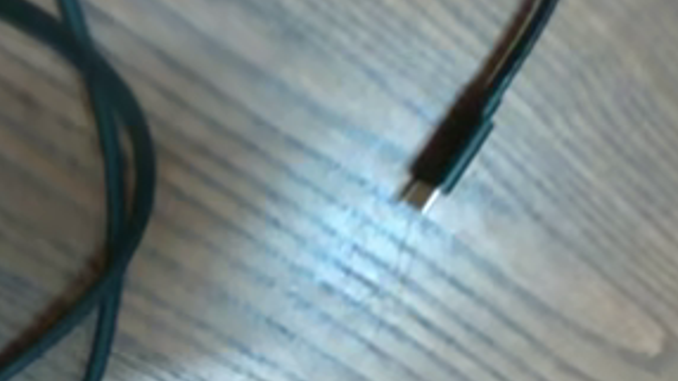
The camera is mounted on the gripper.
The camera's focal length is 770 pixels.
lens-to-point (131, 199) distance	7.1 inches
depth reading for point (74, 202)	6.9 inches
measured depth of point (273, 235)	7.5 inches
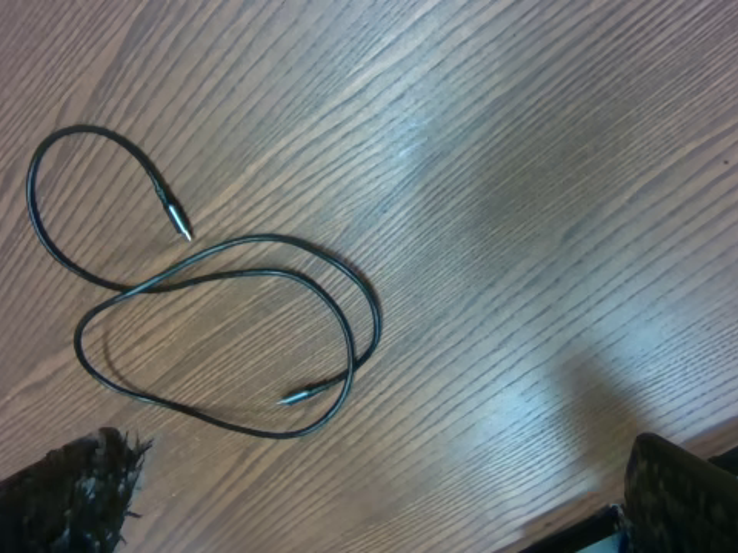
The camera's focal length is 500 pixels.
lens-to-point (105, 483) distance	3.4 inches
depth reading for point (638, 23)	10.9 inches
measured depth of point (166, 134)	13.7 inches
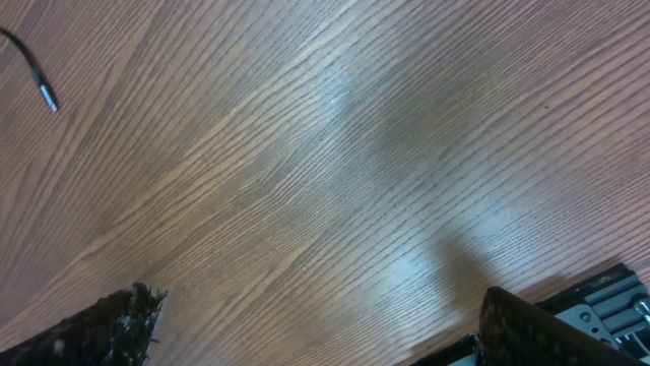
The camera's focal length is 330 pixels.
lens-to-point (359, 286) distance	15.1 inches
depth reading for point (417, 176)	13.1 inches
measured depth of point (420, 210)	13.6 inches
